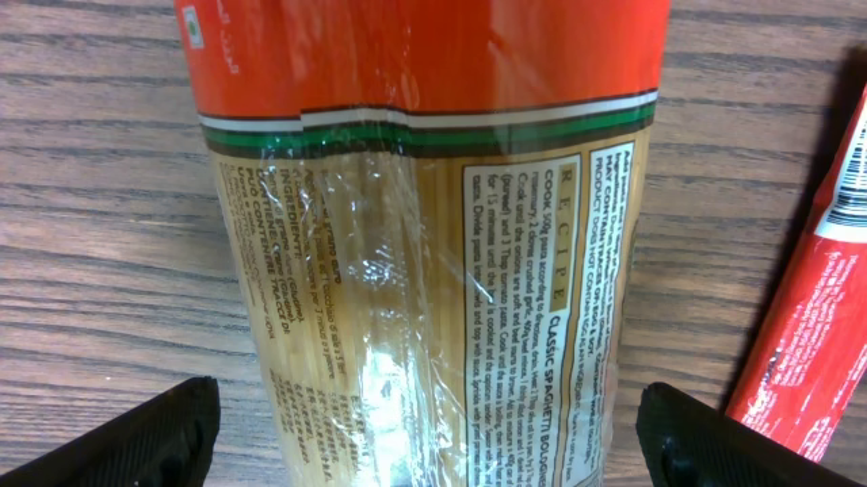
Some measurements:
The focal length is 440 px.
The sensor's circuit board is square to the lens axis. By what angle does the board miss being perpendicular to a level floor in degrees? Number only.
67

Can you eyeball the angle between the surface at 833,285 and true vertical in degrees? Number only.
75

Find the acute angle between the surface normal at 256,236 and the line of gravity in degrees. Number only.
30

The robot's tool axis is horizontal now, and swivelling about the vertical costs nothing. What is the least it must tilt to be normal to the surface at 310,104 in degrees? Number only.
83

